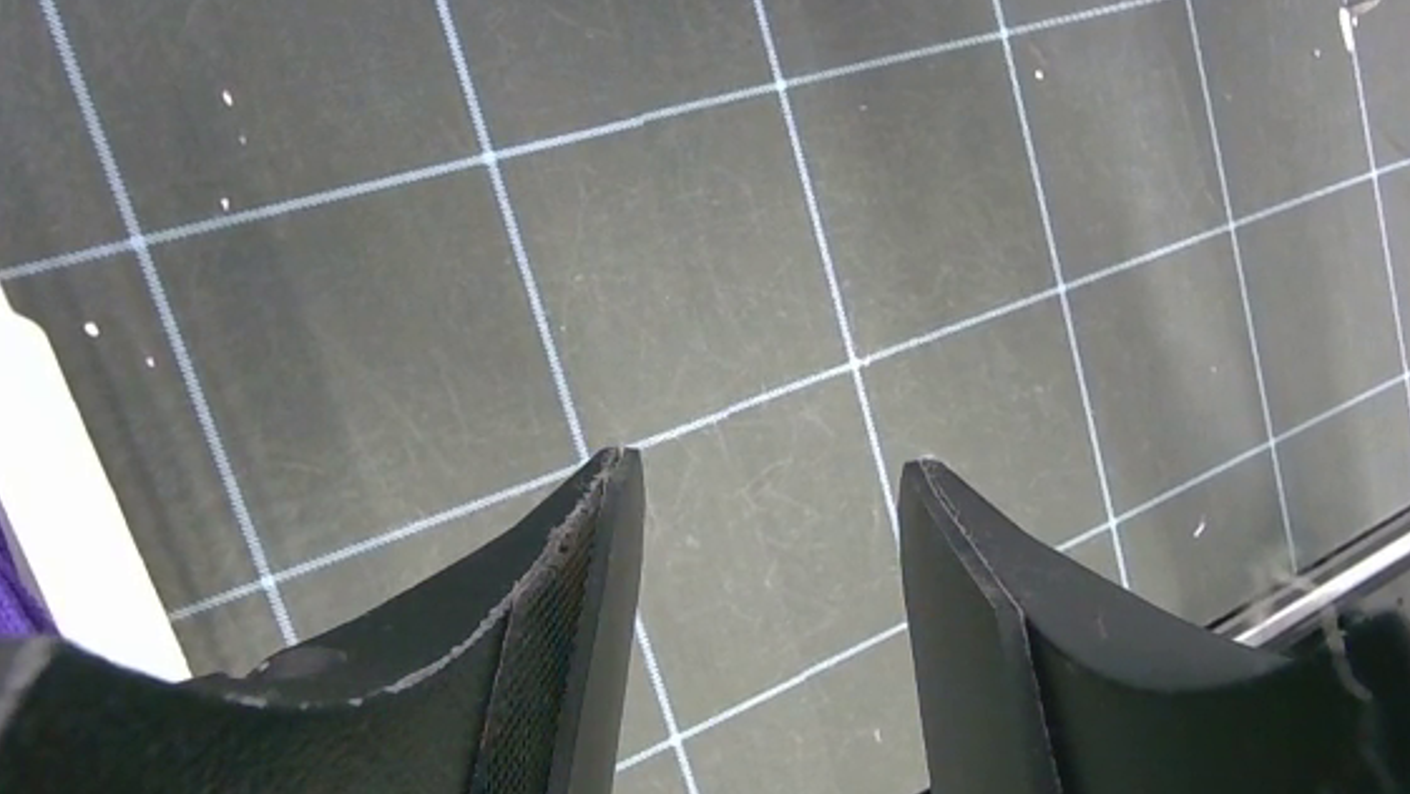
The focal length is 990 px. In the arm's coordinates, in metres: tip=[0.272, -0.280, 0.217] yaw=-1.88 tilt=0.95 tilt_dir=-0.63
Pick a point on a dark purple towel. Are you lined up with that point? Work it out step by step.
Dark purple towel: at (16, 614)
Going straight down, the gripper lands at: (533, 418)
Gap right in the image: about -0.137 m
Gap up in the image: about -0.046 m
Image right, in the arm's axes = (cos(yaw), sin(yaw)) = (cos(-1.88), sin(-1.88)) = (-0.304, -0.953)
Image up, in the arm's axes = (-sin(yaw), cos(yaw)) = (0.953, -0.304)
Move = gap right * image right + gap up * image up = -0.137 * (-0.304, -0.953) + (-0.046) * (0.953, -0.304) = (-0.002, 0.145) m
New position = tip + move = (0.272, -0.280) + (-0.002, 0.145) = (0.270, -0.135) m
Length of the move = sqrt((-0.002)^2 + 0.145^2) = 0.145 m
Lined up (within 0.02 m)? 0.145 >= 0.02, so no
